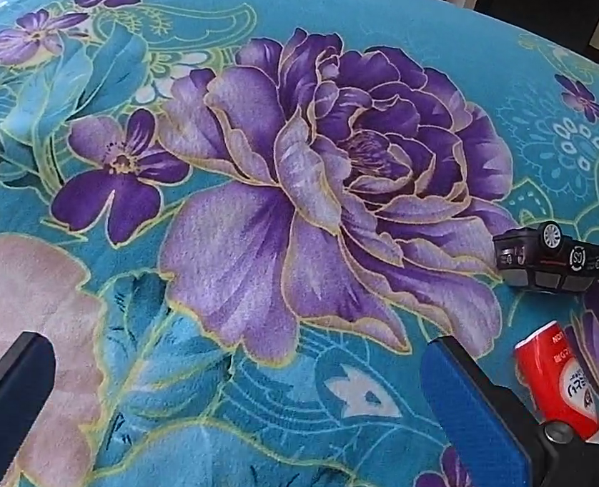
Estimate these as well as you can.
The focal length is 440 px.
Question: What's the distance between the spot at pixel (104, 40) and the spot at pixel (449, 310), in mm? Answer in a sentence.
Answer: From the spot at pixel (104, 40) to the spot at pixel (449, 310) it is 257 mm.

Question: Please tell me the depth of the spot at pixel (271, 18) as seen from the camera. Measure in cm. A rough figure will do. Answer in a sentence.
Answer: The range from the camera to the spot at pixel (271, 18) is 27 cm.

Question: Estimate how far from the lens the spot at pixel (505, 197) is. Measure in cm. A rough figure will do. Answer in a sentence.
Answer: From where the picture was taken, the spot at pixel (505, 197) is about 21 cm away.

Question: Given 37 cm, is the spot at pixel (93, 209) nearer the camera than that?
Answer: Yes

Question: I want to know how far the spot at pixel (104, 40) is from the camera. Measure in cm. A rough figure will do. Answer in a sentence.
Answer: The camera sees the spot at pixel (104, 40) at a depth of 24 cm.

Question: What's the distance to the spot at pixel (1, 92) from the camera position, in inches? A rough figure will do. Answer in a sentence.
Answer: In this image, the depth of the spot at pixel (1, 92) is roughly 8 in.

